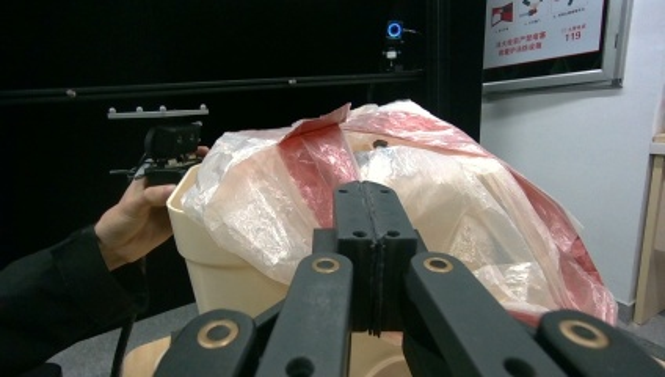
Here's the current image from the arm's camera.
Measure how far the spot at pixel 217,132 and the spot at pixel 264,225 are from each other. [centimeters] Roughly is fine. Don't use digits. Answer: one hundred twenty-three centimetres
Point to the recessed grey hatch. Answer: not visible
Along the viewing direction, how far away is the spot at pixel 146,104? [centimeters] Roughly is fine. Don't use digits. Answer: one hundred fourteen centimetres
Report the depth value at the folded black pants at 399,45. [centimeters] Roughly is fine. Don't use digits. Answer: no folded black pants in this image
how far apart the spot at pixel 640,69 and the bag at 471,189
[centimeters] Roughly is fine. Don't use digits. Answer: one hundred forty-six centimetres
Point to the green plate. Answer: not in the image
